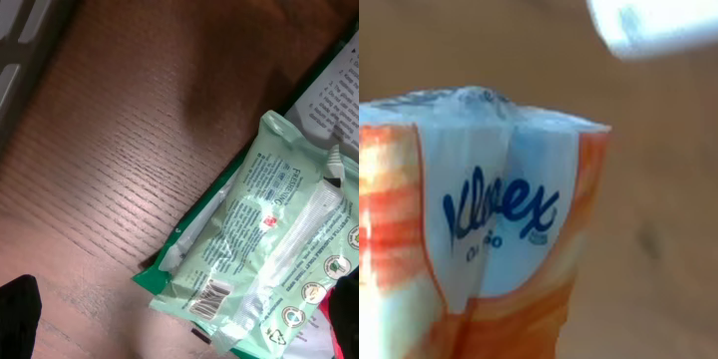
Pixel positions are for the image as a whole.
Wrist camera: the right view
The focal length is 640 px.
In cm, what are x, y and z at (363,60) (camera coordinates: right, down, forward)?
(-13.7, -9.6, 49.7)

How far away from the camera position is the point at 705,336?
398 mm

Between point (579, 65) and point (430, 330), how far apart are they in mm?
387

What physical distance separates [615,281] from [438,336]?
0.34m

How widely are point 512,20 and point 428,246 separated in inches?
16.24

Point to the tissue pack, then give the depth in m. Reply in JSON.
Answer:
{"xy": [428, 293], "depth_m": 0.077}

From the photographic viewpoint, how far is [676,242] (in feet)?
1.36

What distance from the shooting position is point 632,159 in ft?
1.41

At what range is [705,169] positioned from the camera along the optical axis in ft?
1.37

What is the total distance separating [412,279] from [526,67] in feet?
1.30

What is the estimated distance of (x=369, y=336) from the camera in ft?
0.24

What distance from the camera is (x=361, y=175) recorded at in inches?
2.79

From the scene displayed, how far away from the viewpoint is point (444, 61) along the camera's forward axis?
0.48 m

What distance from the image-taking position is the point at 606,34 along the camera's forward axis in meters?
0.42

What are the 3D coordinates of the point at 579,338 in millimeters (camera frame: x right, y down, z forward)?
(24, 100, 413)

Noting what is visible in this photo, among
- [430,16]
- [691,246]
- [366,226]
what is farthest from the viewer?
[430,16]

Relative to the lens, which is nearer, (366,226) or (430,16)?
(366,226)

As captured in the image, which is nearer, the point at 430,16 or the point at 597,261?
the point at 597,261
